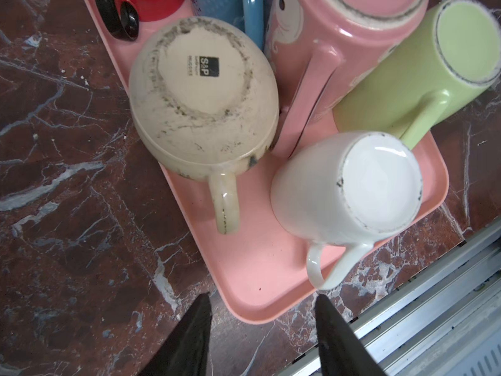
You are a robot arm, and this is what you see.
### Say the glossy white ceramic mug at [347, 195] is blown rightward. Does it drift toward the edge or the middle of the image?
the edge

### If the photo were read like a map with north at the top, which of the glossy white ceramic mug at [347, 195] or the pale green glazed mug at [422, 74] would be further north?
the pale green glazed mug

